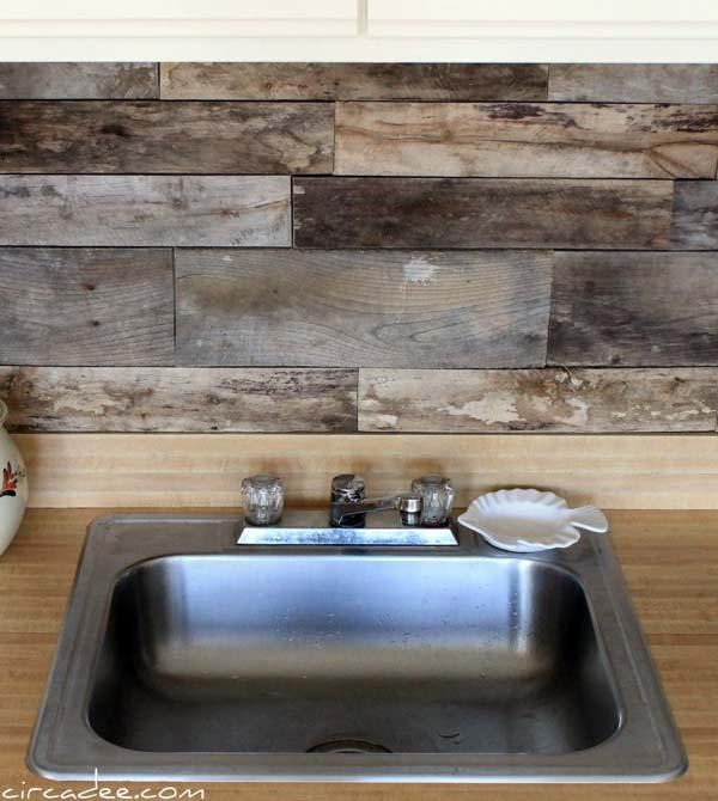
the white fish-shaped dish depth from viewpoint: 2.0m
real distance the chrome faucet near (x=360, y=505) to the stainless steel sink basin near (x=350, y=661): 0.2m
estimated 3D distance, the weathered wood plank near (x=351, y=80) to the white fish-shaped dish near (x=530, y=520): 0.6m
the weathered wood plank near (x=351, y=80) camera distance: 1.9m
